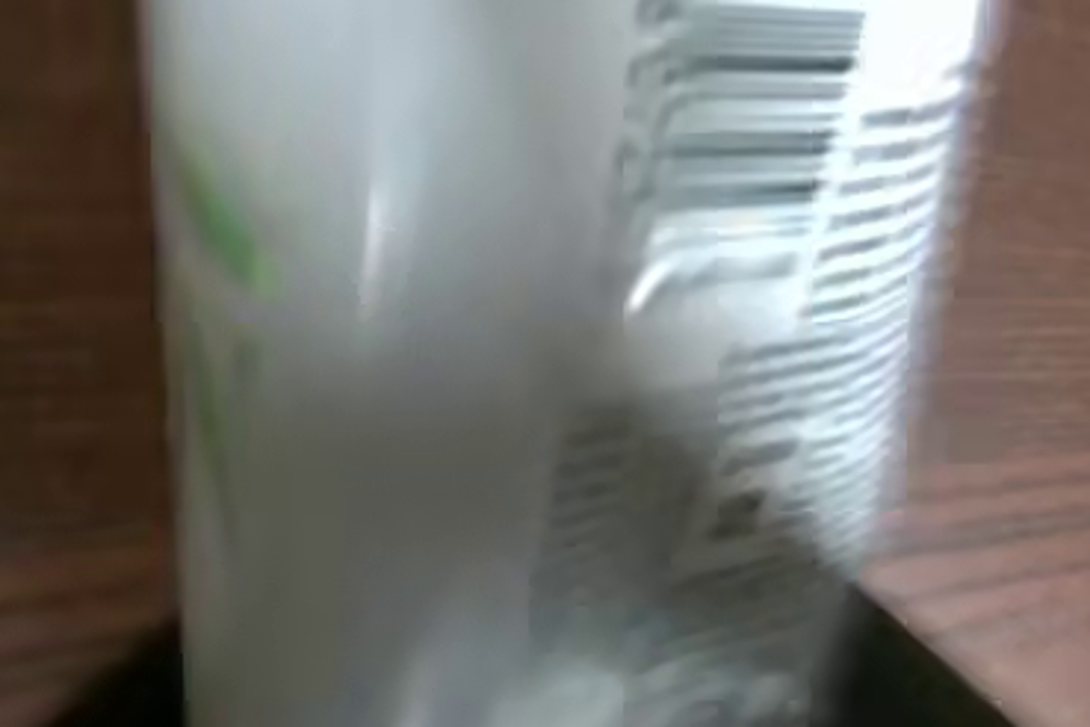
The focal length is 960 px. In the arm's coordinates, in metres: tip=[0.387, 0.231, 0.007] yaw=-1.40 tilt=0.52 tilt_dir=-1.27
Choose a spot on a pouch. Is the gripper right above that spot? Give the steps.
Pouch: at (426, 317)
Spot straight below the gripper: (518, 635)
Error right in the picture ≈ -0.009 m
Error up in the picture ≈ 0.037 m
Picture right, in the arm's axes = (cos(yaw), sin(yaw)) = (cos(-1.40), sin(-1.40)) = (0.170, -0.985)
Picture up, in the arm's axes = (-sin(yaw), cos(yaw)) = (0.985, 0.170)
Move = error right * picture right + error up * picture up = -0.009 * (0.170, -0.985) + 0.037 * (0.985, 0.170) = (0.035, 0.015) m
Target = tip + move = (0.387, 0.231) + (0.035, 0.015) = (0.422, 0.246) m
Distance to move = sqrt(0.035^2 + 0.015^2) = 0.038 m
Lined up (within 0.02 m)? 0.038 >= 0.02, so no
